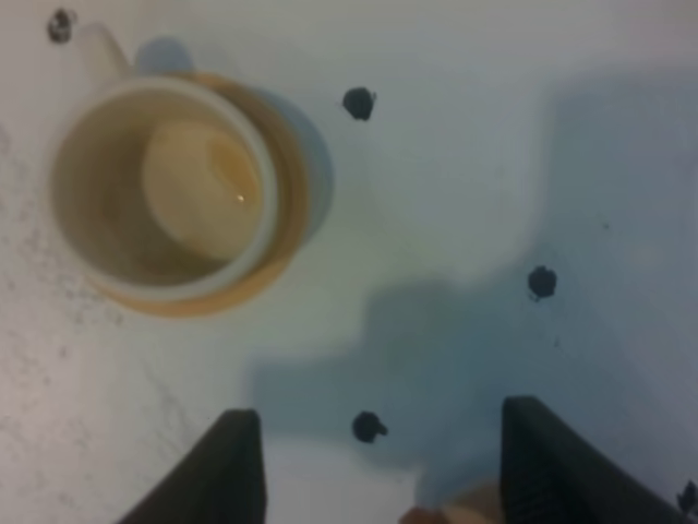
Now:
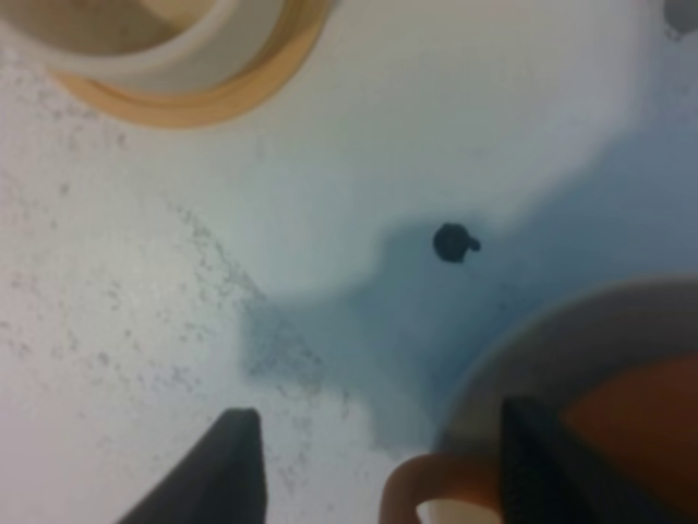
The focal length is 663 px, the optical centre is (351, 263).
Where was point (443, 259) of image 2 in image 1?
[358, 439]
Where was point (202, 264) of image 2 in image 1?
[166, 426]
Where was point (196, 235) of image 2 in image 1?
[166, 401]
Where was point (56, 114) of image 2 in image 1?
[69, 294]
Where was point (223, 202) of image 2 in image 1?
[192, 377]
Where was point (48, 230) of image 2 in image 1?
[41, 386]
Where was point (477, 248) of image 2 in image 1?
[384, 433]
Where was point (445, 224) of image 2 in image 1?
[363, 412]
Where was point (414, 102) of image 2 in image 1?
[351, 319]
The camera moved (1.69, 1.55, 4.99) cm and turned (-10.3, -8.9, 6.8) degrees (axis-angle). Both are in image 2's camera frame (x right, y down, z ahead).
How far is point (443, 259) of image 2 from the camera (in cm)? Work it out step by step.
In image 1: (358, 439)
Lens distortion: small
Without the rotation = (358, 439) rotated by (10.3, 8.9, -6.8) degrees = (474, 310)
Disparity in y = 310 - 259 = 51 px
Pixels from centre = 310 - 263 = 47 px
Depth = (focal length * move down - pixels from centre * move ahead) / disparity = (663 * 1.55 - 47 * 4.99) / 51 = (1027.65 - 234.53) / 51 = 793.12 / 51 = 15.6 cm
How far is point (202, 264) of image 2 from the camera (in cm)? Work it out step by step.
In image 1: (166, 426)
Lens distortion: small
Without the rotation = (166, 426) rotated by (10.3, 8.9, -6.8) degrees = (289, 314)
Disparity in x = 289 - 202 = 87 px
Pixels from centre = 289 - 351 = -62 px
Depth = (focal length * move right - pixels from centre * move ahead) / disparity = (663 * 1.69 - (-62) * 4.99) / 87 = (1120.47 - (-309.38)) / 87 = 1429.85 / 87 = 16.4 cm
